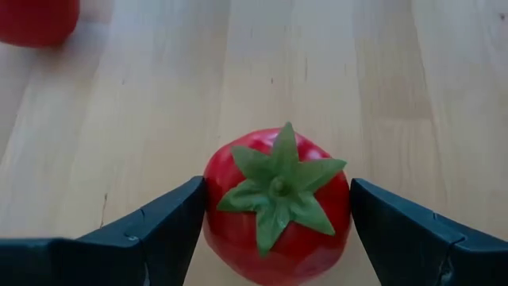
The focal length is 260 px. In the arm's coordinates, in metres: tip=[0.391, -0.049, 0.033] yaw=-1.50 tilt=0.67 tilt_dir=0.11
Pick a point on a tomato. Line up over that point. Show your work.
Tomato: at (277, 208)
Where the gripper would land: (280, 190)
Error right in the picture: about -0.002 m
Error up in the picture: about -0.009 m
Picture right, in the arm's axes = (cos(yaw), sin(yaw)) = (cos(-1.50), sin(-1.50)) = (0.071, -0.997)
Picture up, in the arm's axes = (-sin(yaw), cos(yaw)) = (0.997, 0.071)
Move = error right * picture right + error up * picture up = -0.002 * (0.071, -0.997) + (-0.009) * (0.997, 0.071) = (-0.009, 0.001) m
Target = tip + move = (0.391, -0.049) + (-0.009, 0.001) = (0.382, -0.048) m
Distance to move = sqrt((-0.009)^2 + 0.001^2) = 0.009 m
Already lined up (within 0.02 m)? 0.009 < 0.02, so yes
